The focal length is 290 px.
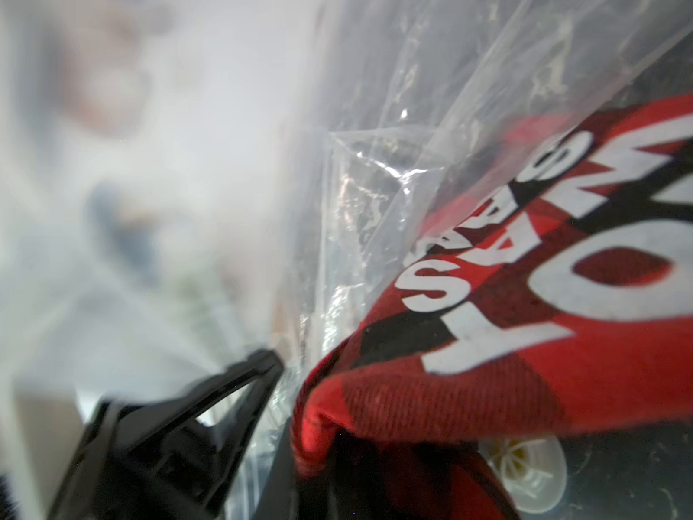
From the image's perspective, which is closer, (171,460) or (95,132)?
(171,460)

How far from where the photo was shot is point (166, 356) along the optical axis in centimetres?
53.0

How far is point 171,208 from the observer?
496mm

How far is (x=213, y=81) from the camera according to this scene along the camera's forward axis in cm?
50.3

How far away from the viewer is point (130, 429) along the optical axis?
11.5cm

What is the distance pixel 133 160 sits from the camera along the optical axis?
453 mm

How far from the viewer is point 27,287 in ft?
1.303

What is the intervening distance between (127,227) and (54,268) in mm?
120

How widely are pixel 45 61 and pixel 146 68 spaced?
12.8 cm

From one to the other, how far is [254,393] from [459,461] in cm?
10.8

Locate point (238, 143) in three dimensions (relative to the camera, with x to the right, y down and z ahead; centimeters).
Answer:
(-21.2, -20.9, 54.2)

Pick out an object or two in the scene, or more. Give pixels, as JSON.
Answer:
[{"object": "shirt", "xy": [496, 360]}]

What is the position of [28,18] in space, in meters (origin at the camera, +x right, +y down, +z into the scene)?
(-0.434, -0.308, 0.353)

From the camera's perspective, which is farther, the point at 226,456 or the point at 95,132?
the point at 95,132

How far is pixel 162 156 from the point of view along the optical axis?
476mm

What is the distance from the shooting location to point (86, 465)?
107 millimetres

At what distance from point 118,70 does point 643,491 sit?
694 mm
